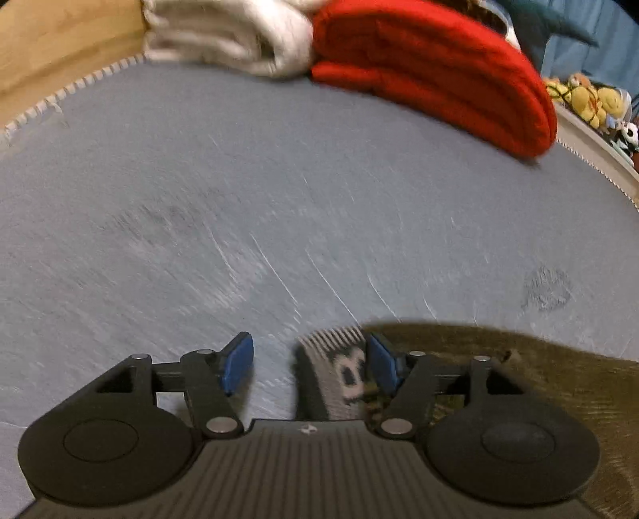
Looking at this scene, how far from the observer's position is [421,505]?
0.04 m

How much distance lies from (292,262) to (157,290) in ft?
0.40

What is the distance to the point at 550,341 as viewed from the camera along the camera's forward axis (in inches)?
9.45

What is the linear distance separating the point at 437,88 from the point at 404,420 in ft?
2.10

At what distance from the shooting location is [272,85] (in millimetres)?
584

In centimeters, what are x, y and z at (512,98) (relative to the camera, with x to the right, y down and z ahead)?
(39.7, -32.7, 41.7)

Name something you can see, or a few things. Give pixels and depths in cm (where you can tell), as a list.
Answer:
- grey blanket (279, 199): 32.0 cm
- pants (519, 371)

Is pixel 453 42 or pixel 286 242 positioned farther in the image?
pixel 453 42

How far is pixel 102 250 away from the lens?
245 mm

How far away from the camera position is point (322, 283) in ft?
0.84

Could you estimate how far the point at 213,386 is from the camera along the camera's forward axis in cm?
7.8

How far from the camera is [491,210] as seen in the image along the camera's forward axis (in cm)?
37.6

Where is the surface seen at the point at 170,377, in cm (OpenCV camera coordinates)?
(-4.7, 3.7, 8.5)

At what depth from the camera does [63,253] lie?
0.23m

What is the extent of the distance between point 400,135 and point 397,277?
338 mm

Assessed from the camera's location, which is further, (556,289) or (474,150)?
(474,150)

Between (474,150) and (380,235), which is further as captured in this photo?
(474,150)

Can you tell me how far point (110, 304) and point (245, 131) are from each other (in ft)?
1.06
